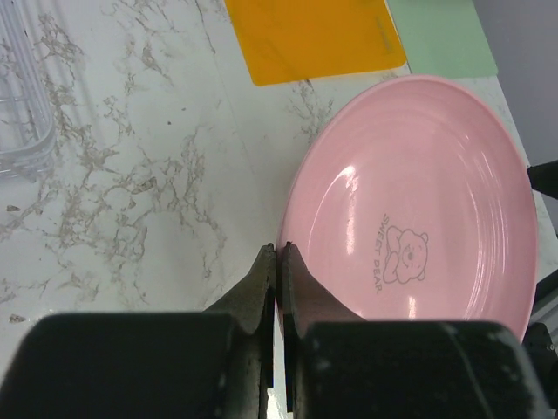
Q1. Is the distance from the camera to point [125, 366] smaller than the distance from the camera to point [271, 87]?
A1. Yep

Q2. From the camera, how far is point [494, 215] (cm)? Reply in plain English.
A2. In camera coordinates, point [494, 215] has a depth of 23.0 cm.

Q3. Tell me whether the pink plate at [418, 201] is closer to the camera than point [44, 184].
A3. Yep

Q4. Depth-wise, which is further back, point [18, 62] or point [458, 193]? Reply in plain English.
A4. Checking point [18, 62] against point [458, 193], the farther from the camera turns out to be point [18, 62].

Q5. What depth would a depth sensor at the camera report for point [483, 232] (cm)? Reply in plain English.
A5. Seen from the camera, point [483, 232] lies at a depth of 23.1 cm.

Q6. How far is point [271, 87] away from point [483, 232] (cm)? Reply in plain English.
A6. From point [271, 87] to point [483, 232] it is 28.4 cm.

